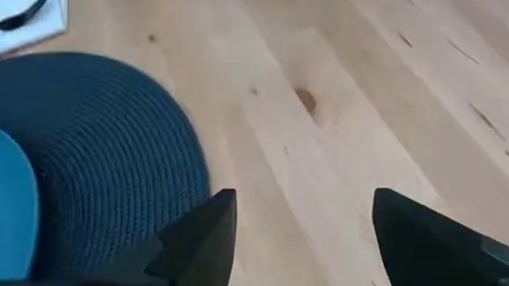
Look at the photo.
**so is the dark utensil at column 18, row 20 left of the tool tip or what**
yes

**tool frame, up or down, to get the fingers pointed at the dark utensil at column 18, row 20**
Up.

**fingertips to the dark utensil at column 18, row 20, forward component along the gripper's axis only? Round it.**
Roughly 0.32 m.

